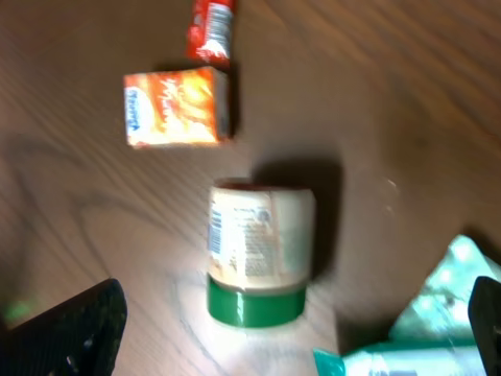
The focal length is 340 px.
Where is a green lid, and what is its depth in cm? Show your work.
Position in the image: (244, 309)
Opposite edges: (207, 299), (303, 311)
Apparent span = sqrt((303 - 207)^2 + (311 - 299)^2) = 97 px
Physical span: about 6.0 cm
Distance = focal length * physical span / apparent span = 340 * 6.0 / 97 = 21.0 cm
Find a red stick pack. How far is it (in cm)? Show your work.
Position in the image: (209, 32)
Opposite edges: (189, 29), (230, 32)
Apparent span = sqrt((230 - 189)^2 + (32 - 29)^2) = 41 px
Physical span: about 3.2 cm
Distance = focal length * physical span / apparent span = 340 * 3.2 / 41 = 26.5 cm
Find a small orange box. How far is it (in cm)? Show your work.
Position in the image: (176, 109)
Opposite edges: (125, 109), (227, 105)
Apparent span = sqrt((227 - 125)^2 + (109 - 105)^2) = 102 px
Physical span: about 7.5 cm
Distance = focal length * physical span / apparent span = 340 * 7.5 / 102 = 25.0 cm
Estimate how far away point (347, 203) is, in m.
0.245
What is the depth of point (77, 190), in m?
0.298
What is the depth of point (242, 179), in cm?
26.2
